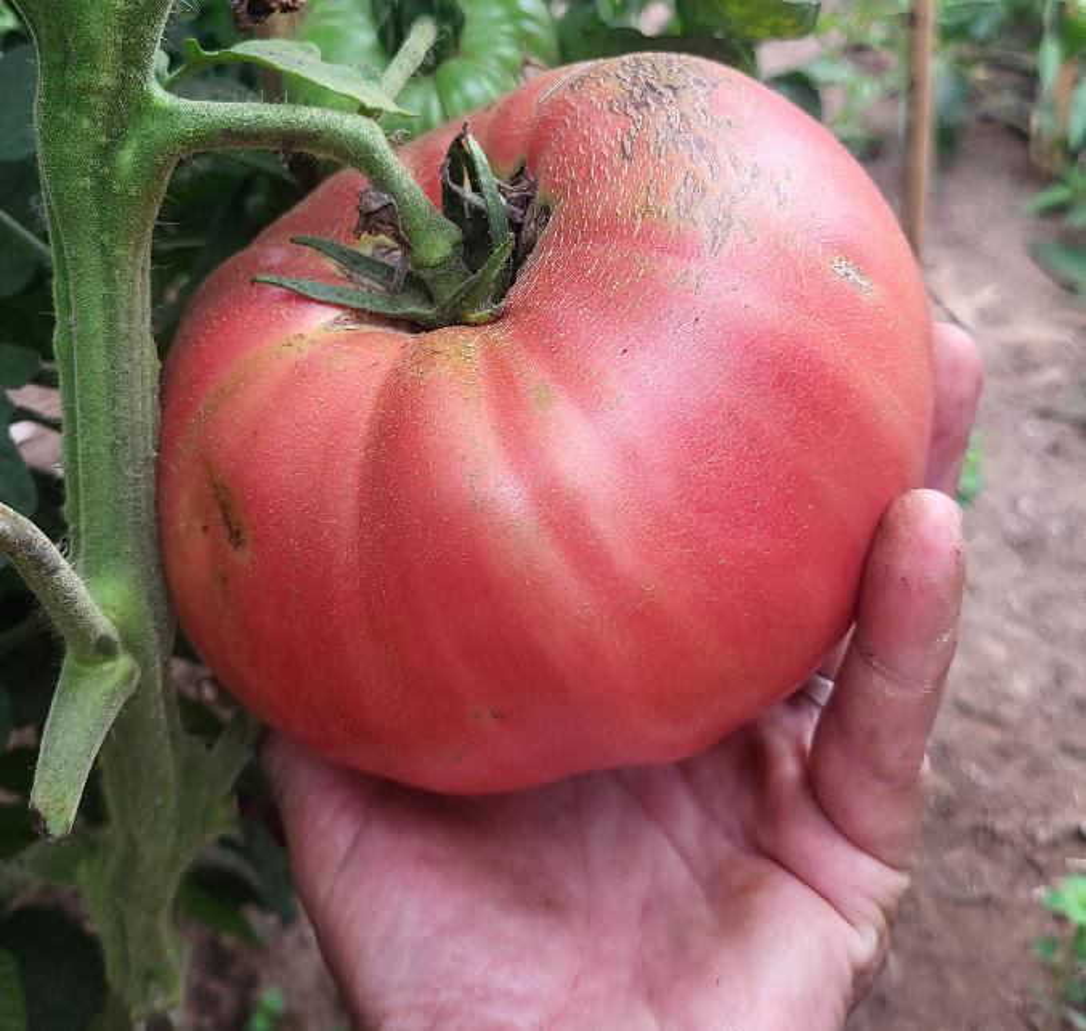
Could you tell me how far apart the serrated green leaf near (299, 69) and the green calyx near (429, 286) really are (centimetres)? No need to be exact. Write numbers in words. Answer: five centimetres
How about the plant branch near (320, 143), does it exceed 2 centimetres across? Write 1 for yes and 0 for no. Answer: 0
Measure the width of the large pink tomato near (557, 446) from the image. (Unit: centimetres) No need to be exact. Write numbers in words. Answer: thirteen centimetres
